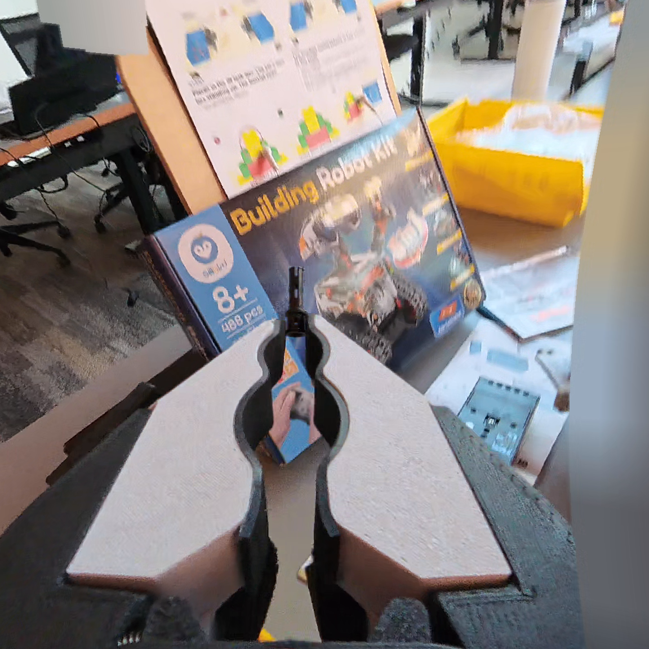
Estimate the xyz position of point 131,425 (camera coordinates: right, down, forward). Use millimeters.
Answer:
(-39, 21, 88)

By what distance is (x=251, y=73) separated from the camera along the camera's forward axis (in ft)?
1.517

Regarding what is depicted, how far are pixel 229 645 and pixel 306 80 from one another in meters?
0.546

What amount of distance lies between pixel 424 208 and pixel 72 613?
486 mm

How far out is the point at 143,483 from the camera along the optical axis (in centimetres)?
7.5

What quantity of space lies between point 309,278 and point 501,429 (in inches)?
8.47

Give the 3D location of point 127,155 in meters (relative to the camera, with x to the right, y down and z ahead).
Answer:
(-0.821, -0.689, 1.889)

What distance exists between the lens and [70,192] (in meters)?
3.089

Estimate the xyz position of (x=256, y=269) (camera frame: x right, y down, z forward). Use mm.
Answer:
(-59, -45, 387)

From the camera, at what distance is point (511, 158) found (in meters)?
0.691

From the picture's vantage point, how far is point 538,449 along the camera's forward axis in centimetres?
41.3

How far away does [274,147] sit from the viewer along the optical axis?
487 millimetres

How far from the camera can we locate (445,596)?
60mm

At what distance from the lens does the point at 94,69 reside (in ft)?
4.688

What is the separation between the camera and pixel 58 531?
66 millimetres

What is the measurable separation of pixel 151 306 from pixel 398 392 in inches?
78.41

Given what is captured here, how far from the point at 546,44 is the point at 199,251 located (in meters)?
0.959
